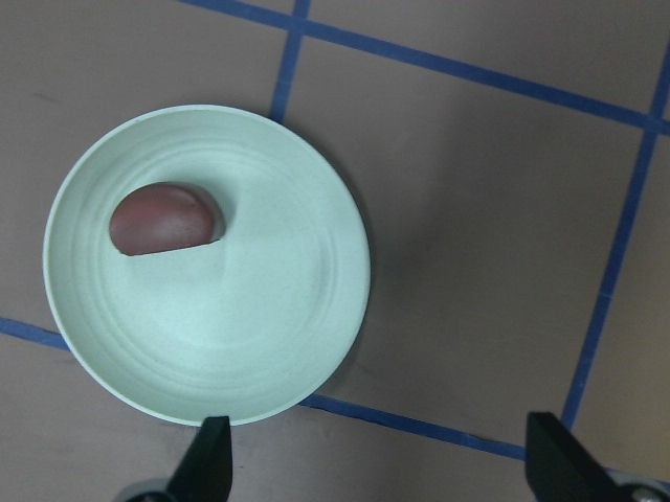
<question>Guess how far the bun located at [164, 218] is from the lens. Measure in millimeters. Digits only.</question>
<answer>278</answer>
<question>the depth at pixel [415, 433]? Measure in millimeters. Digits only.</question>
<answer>336</answer>
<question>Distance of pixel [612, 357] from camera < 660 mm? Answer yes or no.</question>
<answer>yes</answer>
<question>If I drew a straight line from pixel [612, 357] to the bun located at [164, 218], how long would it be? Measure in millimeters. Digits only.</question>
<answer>308</answer>
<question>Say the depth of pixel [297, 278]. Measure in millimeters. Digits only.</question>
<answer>321</answer>
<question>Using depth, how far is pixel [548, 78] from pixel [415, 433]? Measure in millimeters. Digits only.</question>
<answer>254</answer>
